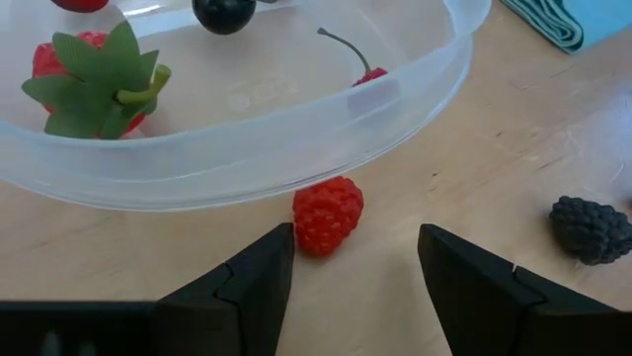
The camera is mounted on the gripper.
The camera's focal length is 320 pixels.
Putting the red raspberry and the blackberry in a lunchbox without changing their sideways order in the image, on which side does the red raspberry end up: right or left?
left
Suppose a light puff of air blows the blackberry slightly toward the camera's left. Do the blackberry and the red raspberry end up further apart or closer together?
closer together
